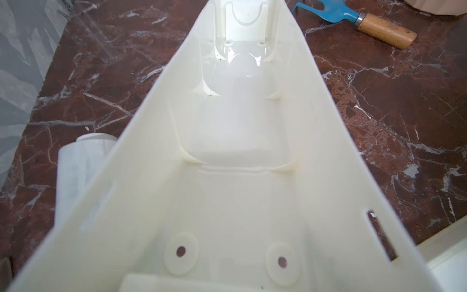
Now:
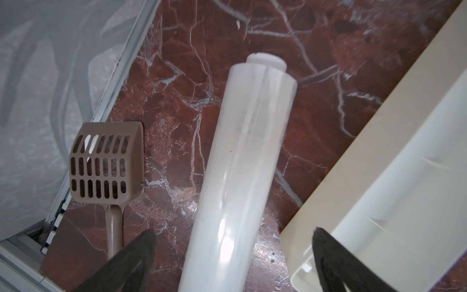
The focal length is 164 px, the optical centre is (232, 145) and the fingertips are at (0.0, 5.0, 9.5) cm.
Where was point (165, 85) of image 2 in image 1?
[31, 205]
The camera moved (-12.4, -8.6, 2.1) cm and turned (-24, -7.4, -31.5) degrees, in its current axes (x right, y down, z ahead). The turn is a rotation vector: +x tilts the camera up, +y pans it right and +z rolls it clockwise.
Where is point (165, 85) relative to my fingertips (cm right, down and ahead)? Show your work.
In image 1: (31, 205)
Lens distortion: small
Corrected for the turn = (31, 205) rotated by (24, 7.4, 31.5) degrees = (81, 35)
Disparity in x = 81 - 165 = -84 px
Pixels from centre = 81 - 232 = -151 px
Depth = (focal length * move right - pixels from centre * move ahead) / disparity = (164 * (-12.4) - (-151) * 2.1) / (-84) = (-2033.6 - (-317.1)) / (-84) = -1716.5 / (-84) = 20.4 cm
Right of the camera: about -8.3 cm
Down from the camera: about -7.0 cm
From the fingertips = (right, down, depth) - fingertips = (-8.3, -7.0, 20.4) - (0.0, 5.0, 9.5) = (-8.3, -12.0, 10.9) cm
Between the fingers? no
